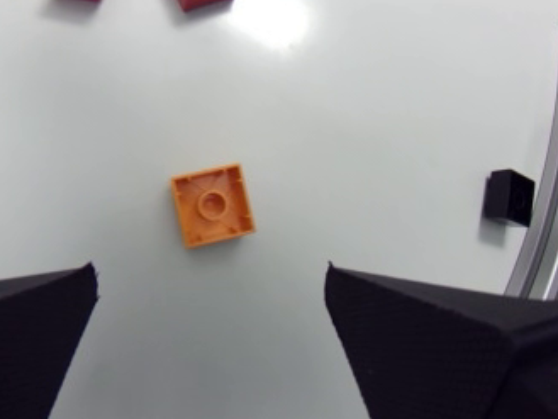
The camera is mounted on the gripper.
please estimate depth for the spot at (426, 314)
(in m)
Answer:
About 0.072 m from the camera.
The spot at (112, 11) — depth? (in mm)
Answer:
That's 170 mm.
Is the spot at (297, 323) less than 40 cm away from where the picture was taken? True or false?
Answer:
True
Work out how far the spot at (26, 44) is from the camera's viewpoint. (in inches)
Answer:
Somewhere near 6.2 in.
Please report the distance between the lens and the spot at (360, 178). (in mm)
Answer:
The camera is 210 mm from the spot at (360, 178).
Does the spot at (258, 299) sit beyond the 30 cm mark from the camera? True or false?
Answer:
False
